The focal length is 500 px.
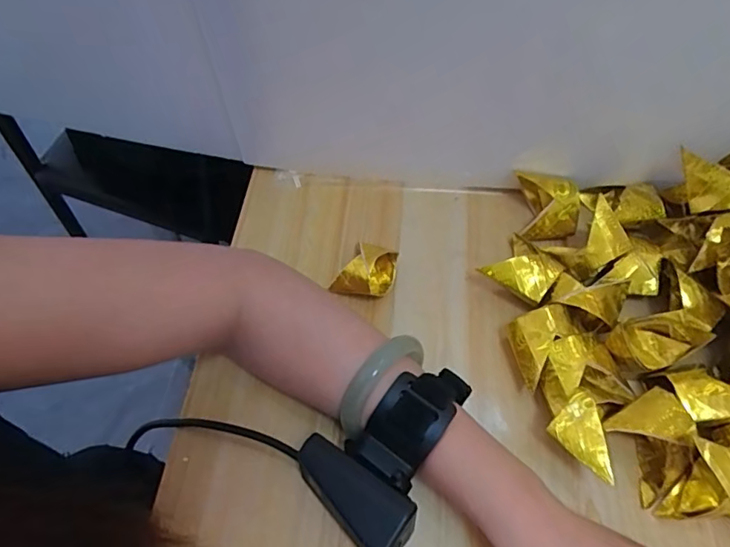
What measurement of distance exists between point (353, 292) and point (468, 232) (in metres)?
0.11

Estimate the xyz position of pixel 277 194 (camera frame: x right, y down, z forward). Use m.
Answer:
(-0.072, -0.066, 0.415)

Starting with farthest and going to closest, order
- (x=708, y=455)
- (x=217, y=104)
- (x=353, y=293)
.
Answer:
1. (x=217, y=104)
2. (x=353, y=293)
3. (x=708, y=455)

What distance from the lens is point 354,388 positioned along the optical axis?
275 millimetres

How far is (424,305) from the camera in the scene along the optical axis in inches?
14.30

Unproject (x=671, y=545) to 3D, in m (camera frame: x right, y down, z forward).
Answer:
(0.173, 0.154, 0.283)

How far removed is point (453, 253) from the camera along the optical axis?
1.274ft

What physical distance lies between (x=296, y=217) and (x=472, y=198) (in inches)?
5.73

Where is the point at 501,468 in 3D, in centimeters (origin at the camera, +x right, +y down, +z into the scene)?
(6.8, 9.8, 25.1)

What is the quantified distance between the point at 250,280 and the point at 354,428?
10.3cm

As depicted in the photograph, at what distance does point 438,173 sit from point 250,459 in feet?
0.85

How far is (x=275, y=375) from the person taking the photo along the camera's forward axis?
28.9 cm

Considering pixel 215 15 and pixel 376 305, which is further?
pixel 376 305

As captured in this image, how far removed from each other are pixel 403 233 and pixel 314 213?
74mm

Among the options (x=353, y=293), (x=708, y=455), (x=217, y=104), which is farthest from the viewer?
(x=217, y=104)

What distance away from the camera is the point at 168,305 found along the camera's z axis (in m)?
0.25

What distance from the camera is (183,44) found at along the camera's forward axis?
12.86 inches

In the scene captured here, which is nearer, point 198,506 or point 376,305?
point 198,506

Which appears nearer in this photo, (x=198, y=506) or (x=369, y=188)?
(x=198, y=506)

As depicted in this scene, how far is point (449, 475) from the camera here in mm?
249

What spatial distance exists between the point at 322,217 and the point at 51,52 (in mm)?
228

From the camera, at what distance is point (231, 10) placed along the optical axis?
0.27 meters

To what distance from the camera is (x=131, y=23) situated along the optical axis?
1.018 ft
